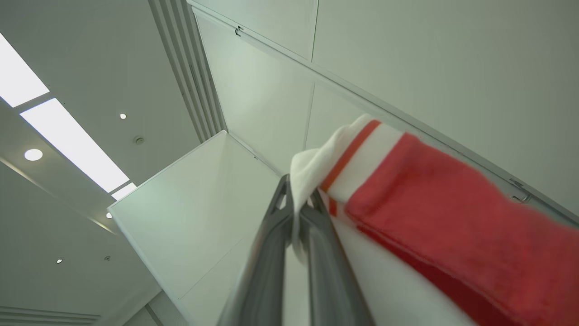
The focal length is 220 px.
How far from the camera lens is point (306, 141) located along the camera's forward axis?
3.065 ft

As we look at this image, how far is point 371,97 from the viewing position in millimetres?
639

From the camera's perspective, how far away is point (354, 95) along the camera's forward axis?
2.163 ft

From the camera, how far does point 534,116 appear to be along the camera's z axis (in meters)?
0.416
